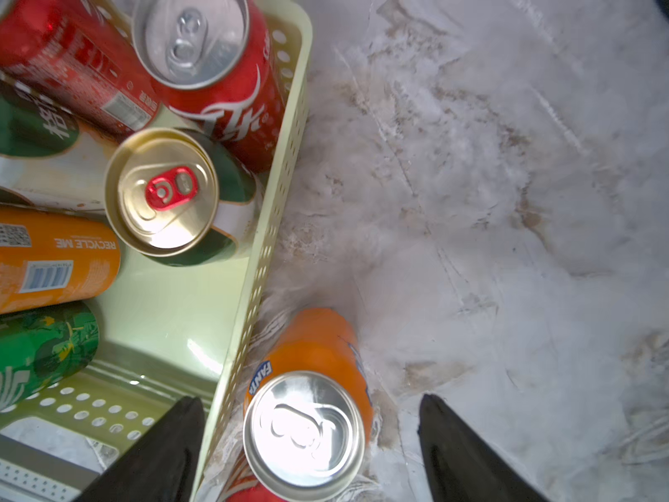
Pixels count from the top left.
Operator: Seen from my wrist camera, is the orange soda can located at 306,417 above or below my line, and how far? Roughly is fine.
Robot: down by 3 centimetres
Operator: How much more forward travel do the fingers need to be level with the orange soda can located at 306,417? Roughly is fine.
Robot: 2 centimetres
